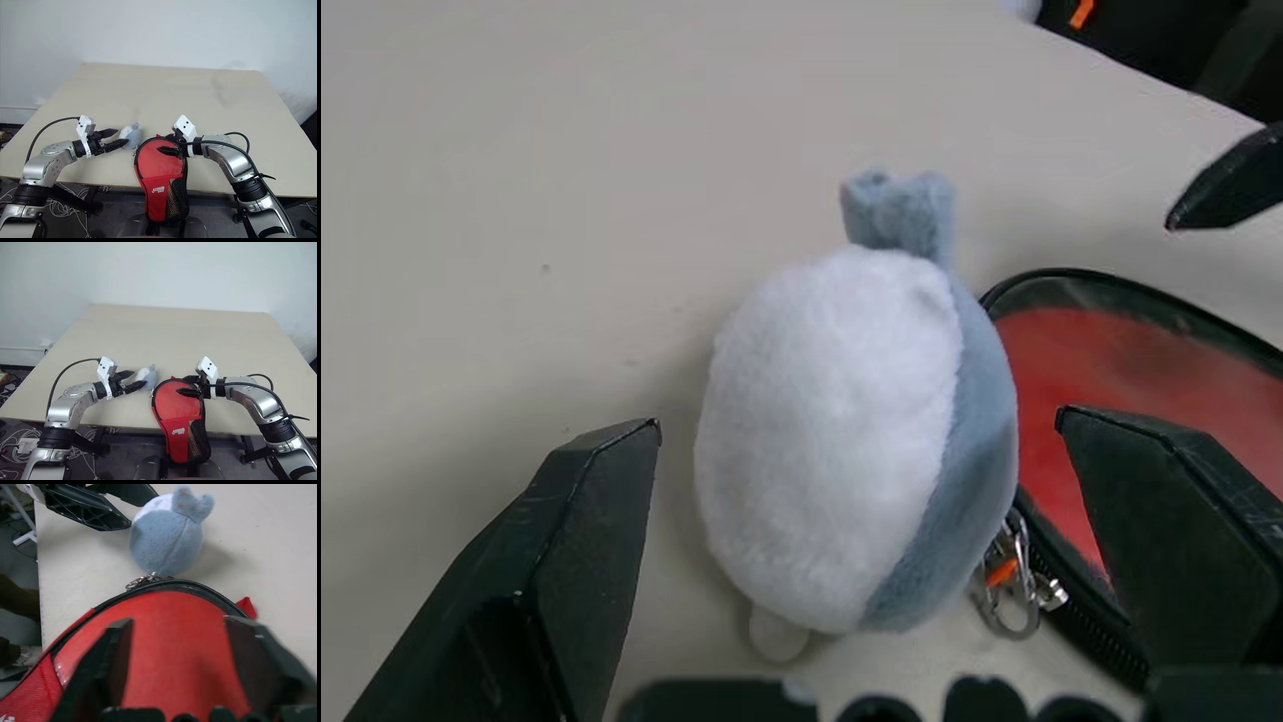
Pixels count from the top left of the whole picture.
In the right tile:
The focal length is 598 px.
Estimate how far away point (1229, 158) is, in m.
0.15
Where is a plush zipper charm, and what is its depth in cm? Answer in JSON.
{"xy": [855, 453], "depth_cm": 9.8}
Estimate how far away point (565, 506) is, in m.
0.07
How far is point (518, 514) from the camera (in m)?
0.07
